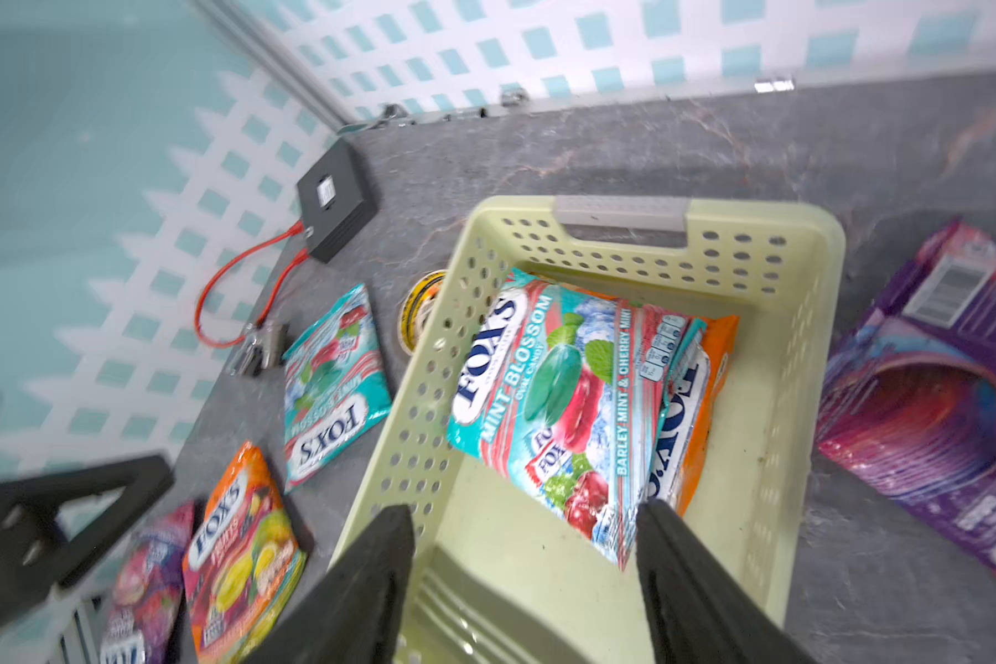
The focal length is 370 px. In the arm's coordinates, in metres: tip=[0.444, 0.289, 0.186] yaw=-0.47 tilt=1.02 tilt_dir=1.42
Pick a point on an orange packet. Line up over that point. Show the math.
Orange packet: at (241, 565)
Going straight down, the gripper lands at: (647, 530)
Error right in the picture ≈ -0.376 m
Error up in the picture ≈ -0.032 m
Picture right, in the arm's axes = (cos(yaw), sin(yaw)) = (cos(-0.47), sin(-0.47)) = (0.892, -0.453)
Picture up, in the arm's axes = (-sin(yaw), cos(yaw)) = (0.453, 0.892)
Move = error right * picture right + error up * picture up = -0.376 * (0.892, -0.453) + (-0.032) * (0.453, 0.892) = (-0.350, 0.142) m
Goal = tip + move = (0.444, 0.289) + (-0.350, 0.142) = (0.094, 0.431) m
Length of the move = sqrt((-0.350)^2 + 0.142^2) = 0.378 m
Already lined up (within 0.02 m)? 0.378 >= 0.02, so no
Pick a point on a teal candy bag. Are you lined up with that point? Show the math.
Teal candy bag: at (337, 397)
Going straight down, the gripper lands at: (647, 530)
Error right in the picture ≈ -0.277 m
Error up in the picture ≈ 0.106 m
Picture right, in the arm's axes = (cos(yaw), sin(yaw)) = (cos(-0.47), sin(-0.47)) = (0.892, -0.453)
Picture up, in the arm's axes = (-sin(yaw), cos(yaw)) = (0.453, 0.892)
Move = error right * picture right + error up * picture up = -0.277 * (0.892, -0.453) + 0.106 * (0.453, 0.892) = (-0.199, 0.220) m
Goal = tip + move = (0.444, 0.289) + (-0.199, 0.220) = (0.245, 0.509) m
Length of the move = sqrt((-0.199)^2 + 0.220^2) = 0.297 m
Lined up (within 0.02 m)? 0.297 >= 0.02, so no
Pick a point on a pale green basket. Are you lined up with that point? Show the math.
Pale green basket: at (514, 593)
Going straight down, the gripper lands at: (647, 530)
Error right in the picture ≈ -0.091 m
Error up in the picture ≈ -0.035 m
Picture right, in the arm's axes = (cos(yaw), sin(yaw)) = (cos(-0.47), sin(-0.47)) = (0.892, -0.453)
Picture up, in the arm's axes = (-sin(yaw), cos(yaw)) = (0.453, 0.892)
Move = error right * picture right + error up * picture up = -0.091 * (0.892, -0.453) + (-0.035) * (0.453, 0.892) = (-0.097, 0.010) m
Goal = tip + move = (0.444, 0.289) + (-0.097, 0.010) = (0.347, 0.299) m
Length of the move = sqrt((-0.097)^2 + 0.010^2) = 0.098 m
Lined up (within 0.02 m)? 0.098 >= 0.02, so no
